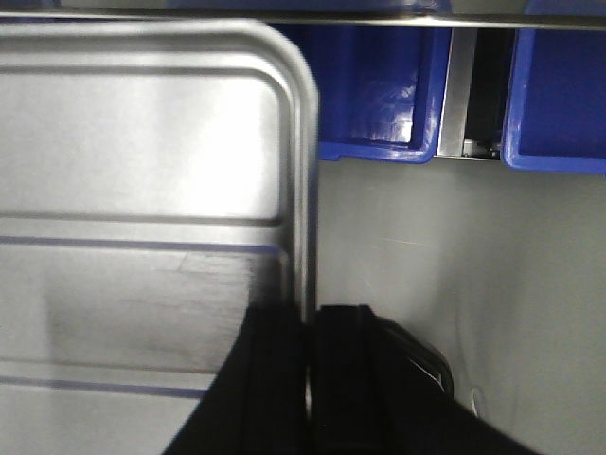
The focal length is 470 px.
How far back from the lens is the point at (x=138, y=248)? 0.117 m
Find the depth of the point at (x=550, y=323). 0.931 m
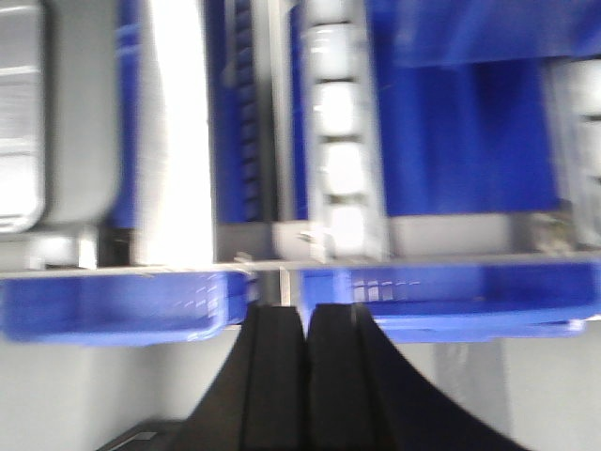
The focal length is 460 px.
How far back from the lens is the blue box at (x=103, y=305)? 0.864 m
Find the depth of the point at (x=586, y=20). 0.250 m
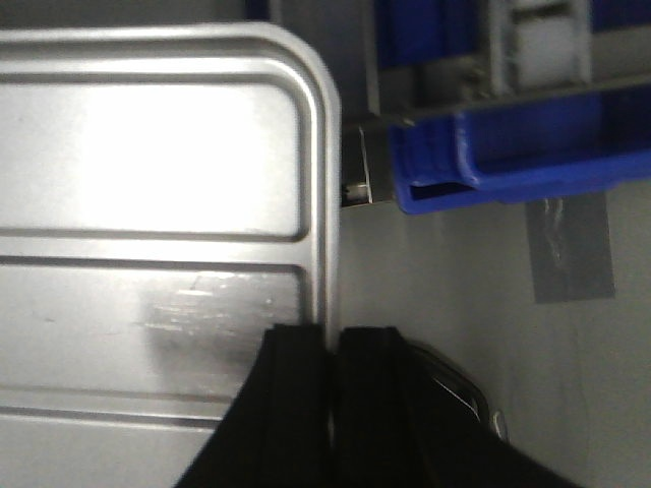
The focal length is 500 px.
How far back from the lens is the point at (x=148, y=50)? 0.102 m
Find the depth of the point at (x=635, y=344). 0.892 m
